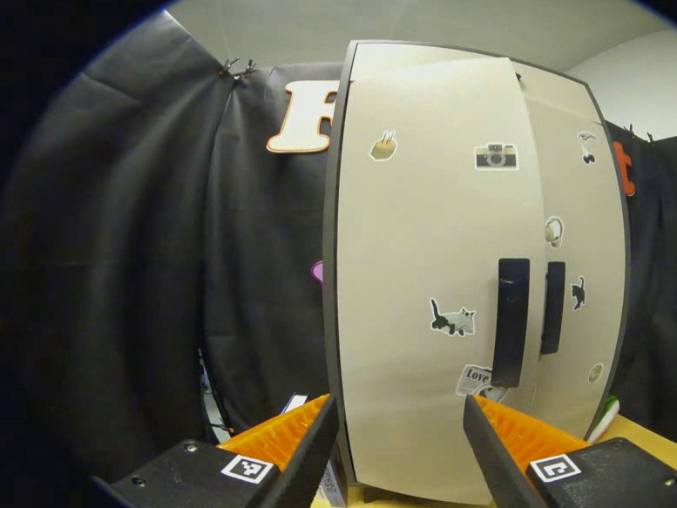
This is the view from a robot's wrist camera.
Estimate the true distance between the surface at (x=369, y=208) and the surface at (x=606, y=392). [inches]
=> 22 inches
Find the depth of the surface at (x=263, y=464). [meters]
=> 0.07 meters
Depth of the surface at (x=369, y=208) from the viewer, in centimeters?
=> 34 centimeters
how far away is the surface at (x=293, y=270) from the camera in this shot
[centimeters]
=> 73 centimeters
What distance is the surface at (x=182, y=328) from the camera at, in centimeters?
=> 58 centimeters
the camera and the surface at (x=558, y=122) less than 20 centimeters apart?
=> no
